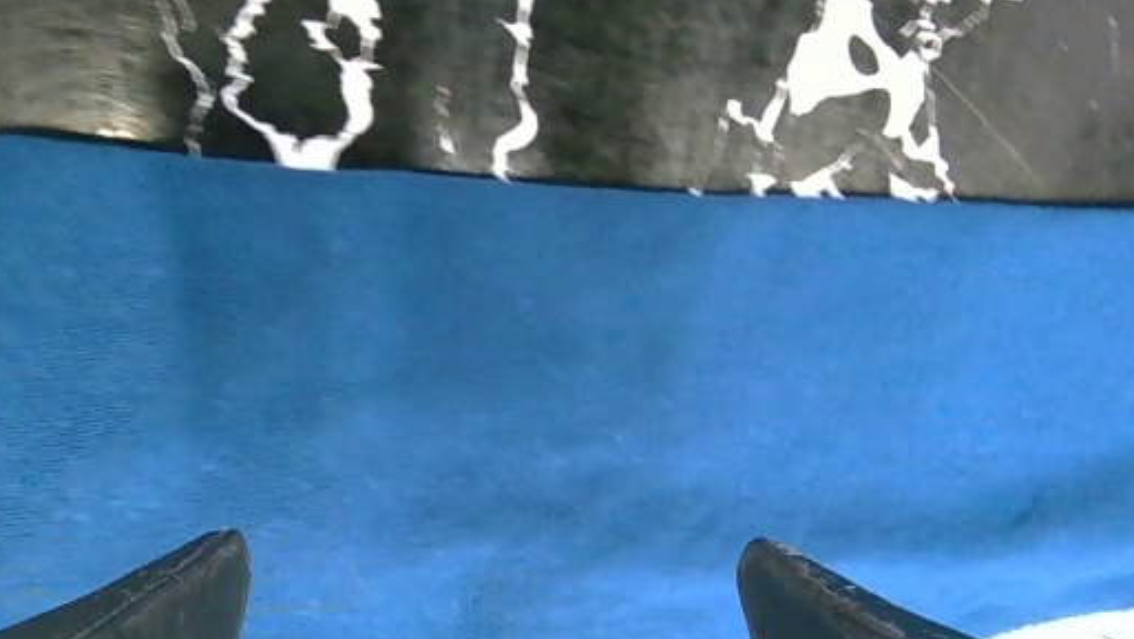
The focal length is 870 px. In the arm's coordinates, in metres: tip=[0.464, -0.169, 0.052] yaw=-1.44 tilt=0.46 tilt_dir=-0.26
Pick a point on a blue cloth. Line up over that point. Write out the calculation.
Blue cloth: at (494, 418)
Going straight down, the gripper lands at: (463, 461)
Offset right in the image ≈ 0.006 m
Offset up in the image ≈ 0.009 m
Image right, in the arm's axes = (cos(yaw), sin(yaw)) = (cos(-1.44), sin(-1.44)) = (0.130, -0.991)
Image up, in the arm's axes = (-sin(yaw), cos(yaw)) = (0.991, 0.130)
Move = offset right × image right + offset up × image up = 0.006 × (0.130, -0.991) + 0.009 × (0.991, 0.130) = (0.010, -0.005) m
Target = tip + move = (0.464, -0.169) + (0.010, -0.005) = (0.474, -0.174) m
Length of the move = √(0.010² + (-0.005)²) = 0.011 m
Already lined up (within 0.02 m)? 0.011 < 0.02, so yes
